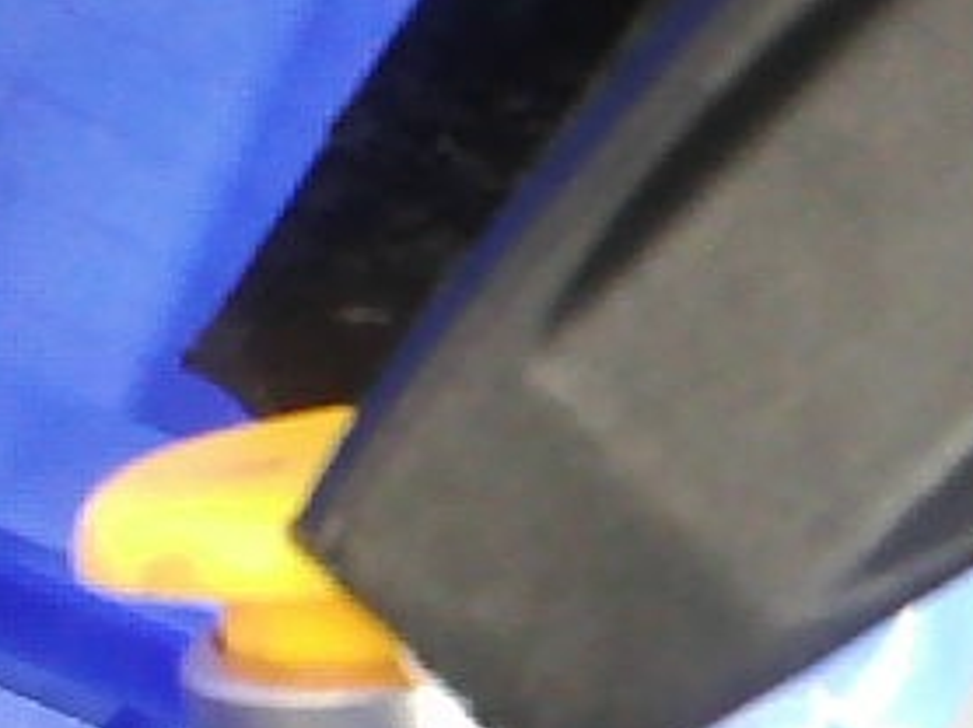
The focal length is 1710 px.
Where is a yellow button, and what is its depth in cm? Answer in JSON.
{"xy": [190, 523], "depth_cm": 10.3}
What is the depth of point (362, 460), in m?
0.080
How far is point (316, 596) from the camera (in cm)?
10.3
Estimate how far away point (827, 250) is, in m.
0.079
